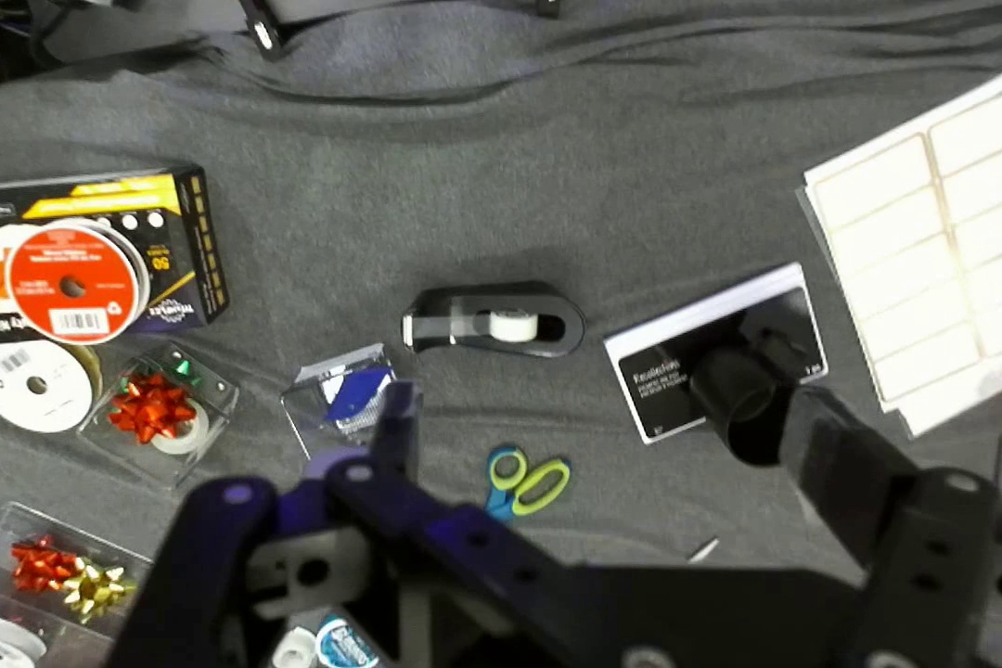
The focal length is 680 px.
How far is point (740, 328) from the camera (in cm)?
66.4
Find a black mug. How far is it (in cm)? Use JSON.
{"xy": [738, 394], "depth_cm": 59.3}
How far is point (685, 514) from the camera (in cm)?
75.4
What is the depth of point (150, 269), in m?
0.57
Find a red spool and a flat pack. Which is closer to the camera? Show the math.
Red spool: pixel (76, 261), depth ≈ 53.5 cm
Flat pack: pixel (658, 398), depth ≈ 68.7 cm
Compare the depths: 53.5 < 68.7
Closer: red spool
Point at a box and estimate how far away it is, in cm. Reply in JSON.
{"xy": [171, 222], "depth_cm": 55.7}
